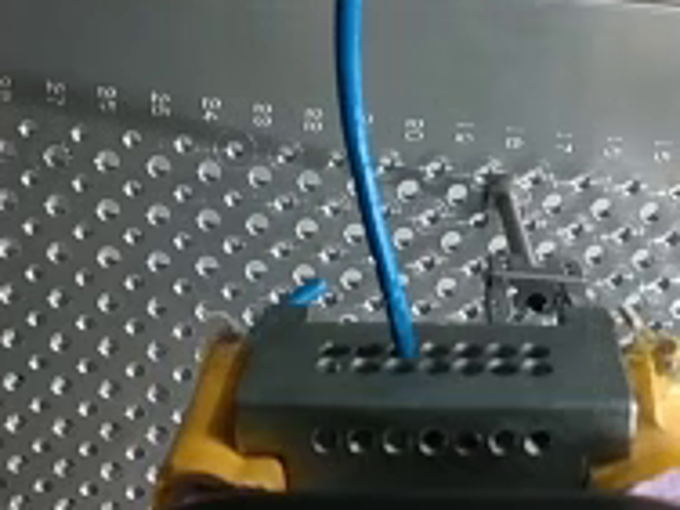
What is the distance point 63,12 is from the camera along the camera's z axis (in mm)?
437

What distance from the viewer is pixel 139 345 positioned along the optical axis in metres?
0.480

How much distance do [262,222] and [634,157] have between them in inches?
6.16

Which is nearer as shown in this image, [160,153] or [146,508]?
[160,153]

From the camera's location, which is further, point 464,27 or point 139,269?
point 139,269

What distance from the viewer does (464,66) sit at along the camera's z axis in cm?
43.3

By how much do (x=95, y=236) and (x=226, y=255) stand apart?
2.11 inches

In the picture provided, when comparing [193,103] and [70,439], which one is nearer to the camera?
[193,103]

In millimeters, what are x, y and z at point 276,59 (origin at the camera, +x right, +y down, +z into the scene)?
(-24, -76, 438)

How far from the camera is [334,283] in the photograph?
0.464 metres

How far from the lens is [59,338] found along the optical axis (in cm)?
48.2

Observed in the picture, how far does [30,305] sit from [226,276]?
0.084 meters

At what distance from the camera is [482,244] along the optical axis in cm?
45.6

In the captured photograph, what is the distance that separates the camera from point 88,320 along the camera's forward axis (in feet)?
1.579

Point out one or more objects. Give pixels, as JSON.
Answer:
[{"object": "thin blue cable", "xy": [349, 45]}, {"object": "grey perforated connector", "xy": [428, 396]}]

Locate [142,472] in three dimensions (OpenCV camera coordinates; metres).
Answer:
(-0.089, 0.099, 0.499)

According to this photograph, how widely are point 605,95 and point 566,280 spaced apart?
0.132 metres

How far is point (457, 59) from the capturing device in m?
0.432
